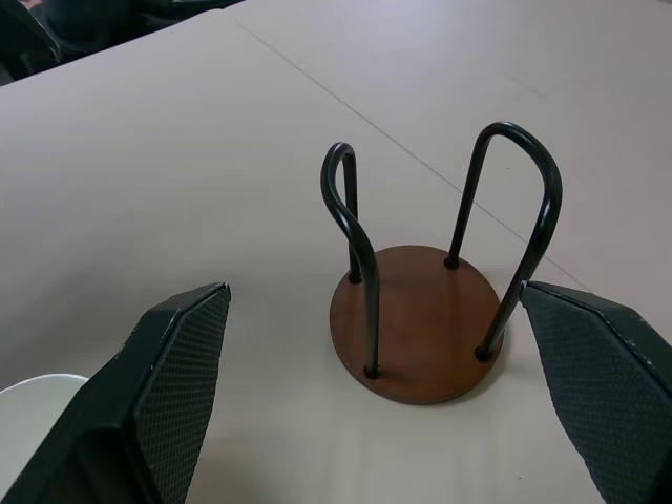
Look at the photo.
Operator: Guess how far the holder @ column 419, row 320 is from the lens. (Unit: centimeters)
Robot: 24.9 centimeters
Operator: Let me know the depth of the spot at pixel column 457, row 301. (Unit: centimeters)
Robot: 25.6 centimeters
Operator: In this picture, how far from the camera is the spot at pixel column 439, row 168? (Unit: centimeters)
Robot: 33.4 centimeters
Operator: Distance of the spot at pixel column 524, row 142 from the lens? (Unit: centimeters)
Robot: 16.1 centimeters
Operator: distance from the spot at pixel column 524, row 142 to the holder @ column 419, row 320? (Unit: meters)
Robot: 0.124 meters
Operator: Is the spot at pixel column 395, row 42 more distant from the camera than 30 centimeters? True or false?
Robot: True
